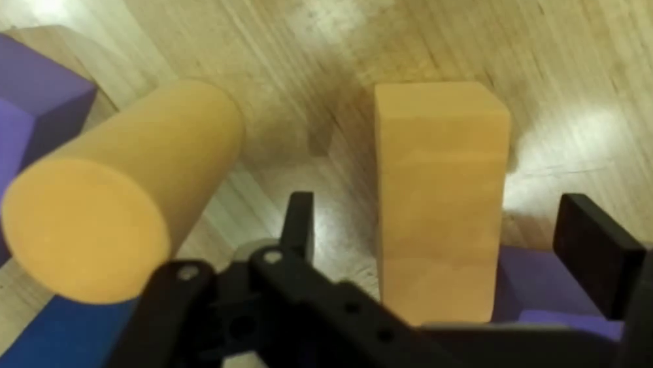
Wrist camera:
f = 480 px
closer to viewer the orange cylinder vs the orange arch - the orange cylinder
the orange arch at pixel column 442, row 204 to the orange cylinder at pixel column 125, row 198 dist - 3.5 inches
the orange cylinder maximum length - 3.2 inches
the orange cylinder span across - 1.3 inches
